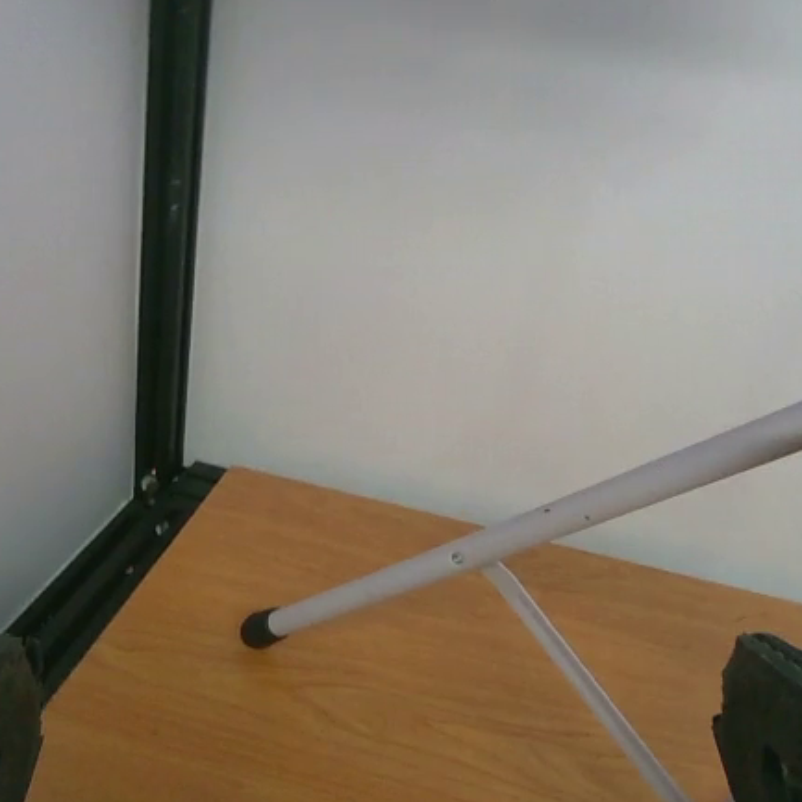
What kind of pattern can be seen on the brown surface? It has a wood-grain pattern with fine streaks running along it.
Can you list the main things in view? Pale metal tubes, black end cap, wood-look surface, black frame, light walls, dark gripper fingers
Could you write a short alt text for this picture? A pale tubular frame with a black end cap rests over a wood-look surface in front of plain light walls.
What's the distance between the gripper's fingertips and the point at pixel x=521, y=534? A rough figure will do. 18 centimetres.
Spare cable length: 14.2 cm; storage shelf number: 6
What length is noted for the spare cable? The spare cable is noted as 14.2 cm long.
